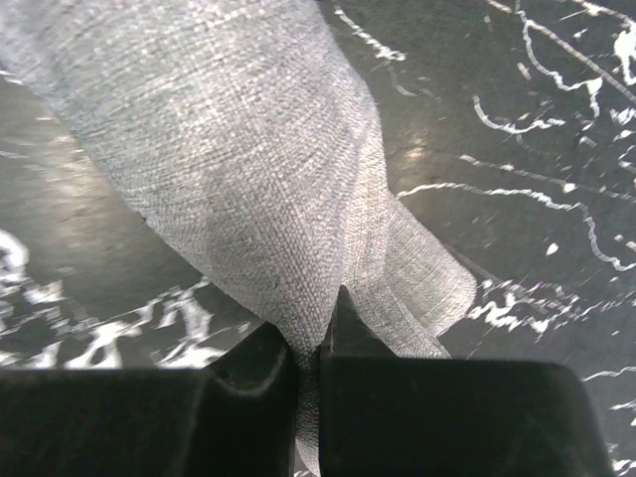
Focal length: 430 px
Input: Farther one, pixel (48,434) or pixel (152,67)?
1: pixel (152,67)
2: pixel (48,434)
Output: 1
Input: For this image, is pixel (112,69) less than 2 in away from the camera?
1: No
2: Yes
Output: 1
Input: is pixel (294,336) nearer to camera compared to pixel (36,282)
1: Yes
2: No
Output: 1
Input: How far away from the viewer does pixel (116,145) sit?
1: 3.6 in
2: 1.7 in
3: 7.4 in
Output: 1
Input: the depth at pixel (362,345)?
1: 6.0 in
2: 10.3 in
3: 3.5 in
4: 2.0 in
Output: 3
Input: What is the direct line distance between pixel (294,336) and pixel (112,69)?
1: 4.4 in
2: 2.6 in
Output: 2
